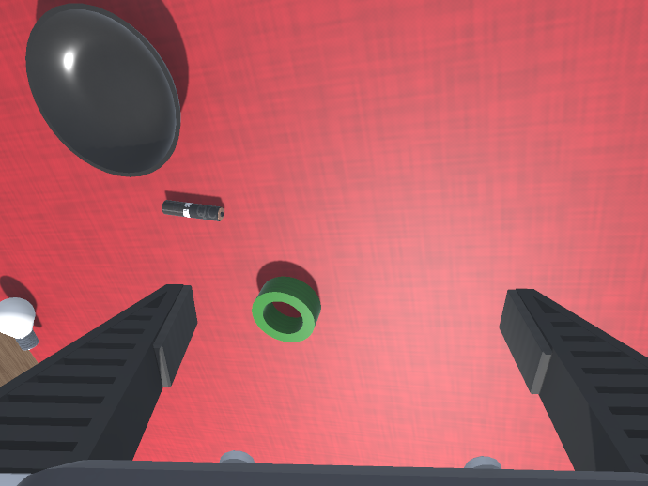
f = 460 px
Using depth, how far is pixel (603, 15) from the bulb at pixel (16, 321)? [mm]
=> 500
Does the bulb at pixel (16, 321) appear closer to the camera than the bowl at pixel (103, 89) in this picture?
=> no
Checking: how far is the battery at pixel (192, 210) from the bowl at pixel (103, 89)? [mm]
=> 95
